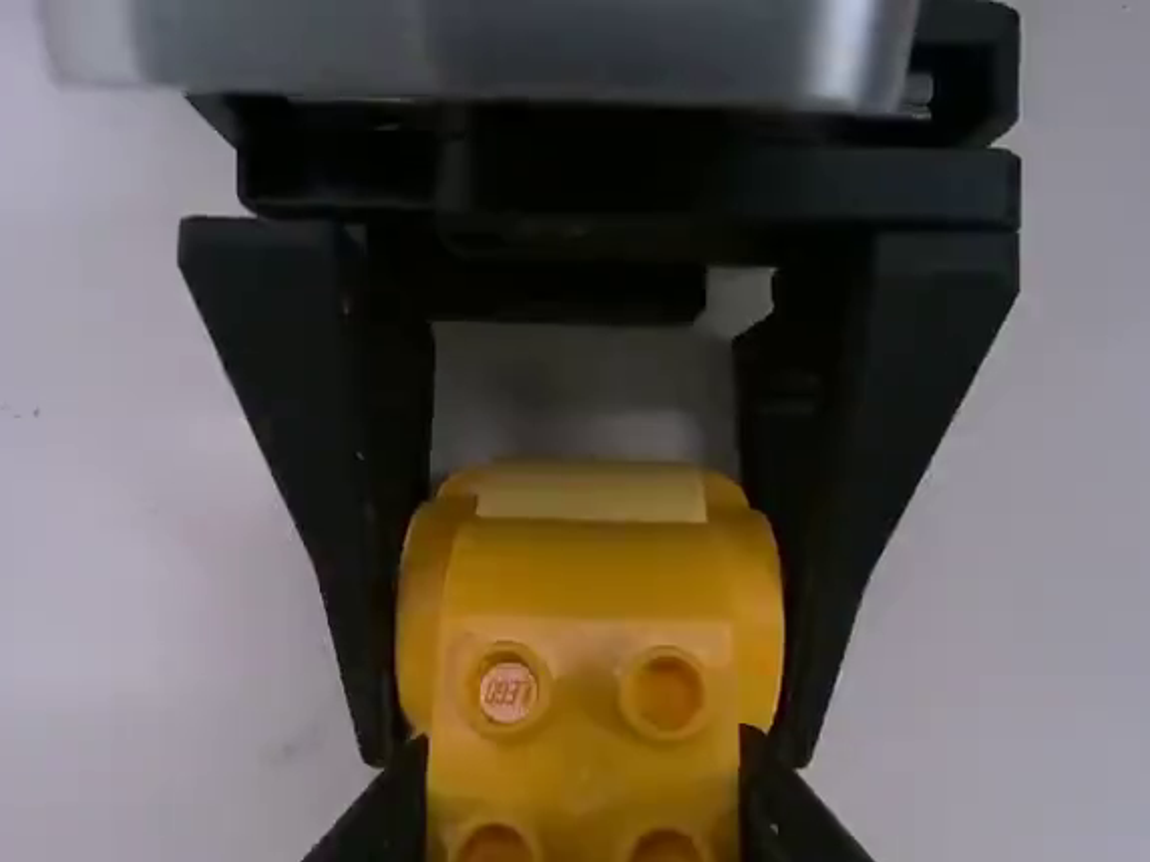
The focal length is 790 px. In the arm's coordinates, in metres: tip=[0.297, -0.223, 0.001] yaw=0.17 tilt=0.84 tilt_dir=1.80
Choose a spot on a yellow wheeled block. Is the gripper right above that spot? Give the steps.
Yellow wheeled block: pixel (590, 641)
Spot straight below the gripper: (582, 774)
Gap right in the image: about 0.002 m
Gap up in the image: about 0.014 m
Image right, in the arm's axes = (cos(yaw), sin(yaw)) = (cos(0.17), sin(0.17)) = (0.986, 0.169)
Image up, in the arm's axes = (-sin(yaw), cos(yaw)) = (-0.169, 0.986)
Move = gap right * image right + gap up * image up = 0.002 * (0.986, 0.169) + 0.014 * (-0.169, 0.986) = (0.000, 0.014) m
Goal = tip + move = (0.297, -0.223) + (0.000, 0.014) = (0.297, -0.209) m
Length of the move = sqrt(0.000^2 + 0.014^2) = 0.014 m
Lined up (within 0.02 m)? 0.014 < 0.02, so yes
